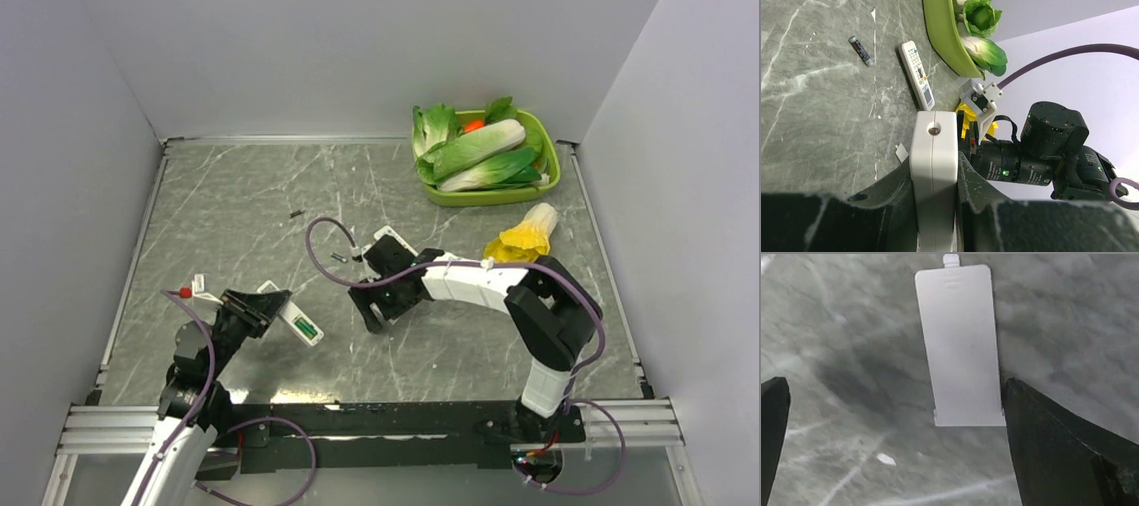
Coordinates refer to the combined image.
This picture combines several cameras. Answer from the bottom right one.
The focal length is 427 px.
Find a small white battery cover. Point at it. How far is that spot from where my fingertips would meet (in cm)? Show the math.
Where the fingertips would meet: pixel (894, 389), depth ~ 14.9 cm
Small white battery cover: pixel (959, 345), depth ~ 14.7 cm
Ahead = object depth - fingertip depth = 14.7 - 14.9 = -0.2 cm
Right of the fingertips ~ 2.2 cm
Down from the fingertips ~ -1.5 cm
Total distance = sqrt(ahead**2 + right**2 + down**2) = sqrt((-0.2)**2 + 2.2**2 + (-1.5)**2) = 2.7 cm
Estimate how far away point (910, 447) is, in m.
0.174
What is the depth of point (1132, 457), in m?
0.079
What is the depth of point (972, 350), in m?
0.147
